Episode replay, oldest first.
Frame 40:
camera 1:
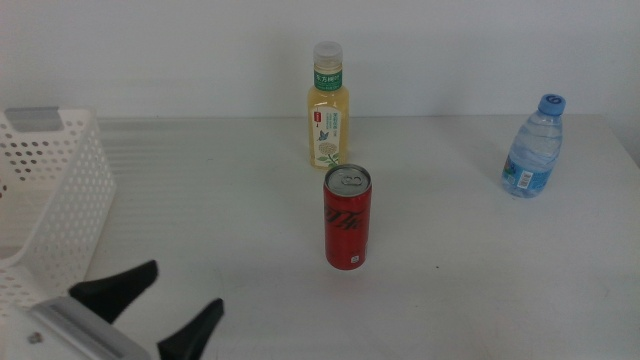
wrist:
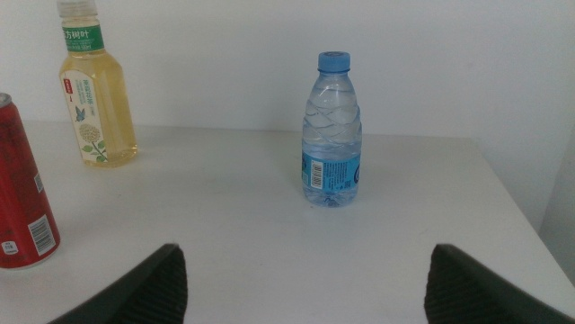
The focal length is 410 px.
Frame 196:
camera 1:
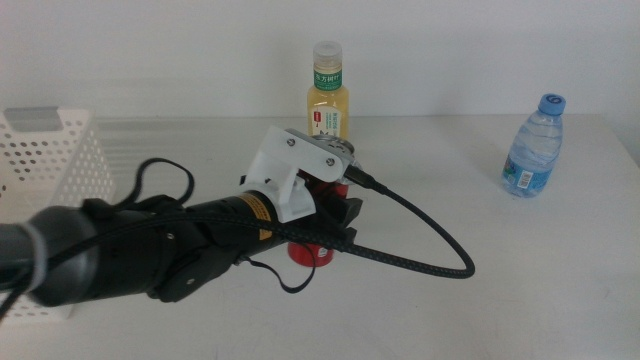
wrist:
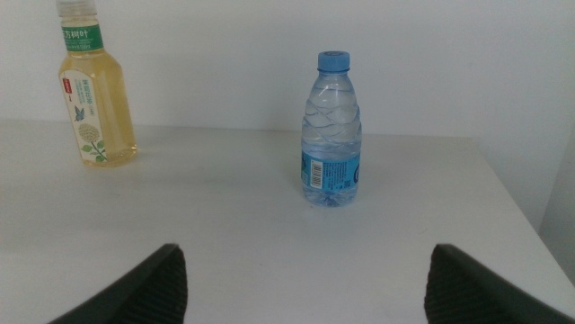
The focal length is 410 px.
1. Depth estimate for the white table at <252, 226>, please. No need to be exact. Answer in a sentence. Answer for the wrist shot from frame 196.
Relative to the camera, the white table at <252, 226> sits at a depth of 420mm.
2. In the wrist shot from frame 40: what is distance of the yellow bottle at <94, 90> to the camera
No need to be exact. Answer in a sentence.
The depth at the yellow bottle at <94, 90> is 495mm.
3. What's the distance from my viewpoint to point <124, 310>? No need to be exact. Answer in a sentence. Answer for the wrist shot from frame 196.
The range from the camera to point <124, 310> is 80mm.
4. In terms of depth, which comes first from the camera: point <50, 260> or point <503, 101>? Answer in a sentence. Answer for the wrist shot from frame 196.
Between point <50, 260> and point <503, 101>, the one more in the foreground is point <50, 260>.
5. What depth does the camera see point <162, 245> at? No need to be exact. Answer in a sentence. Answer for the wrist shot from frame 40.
Looking through the camera, point <162, 245> is about 395mm away.
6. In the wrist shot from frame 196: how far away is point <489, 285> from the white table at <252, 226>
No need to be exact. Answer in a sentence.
Measured in 3D, the distance from the white table at <252, 226> to point <489, 285> is 342mm.
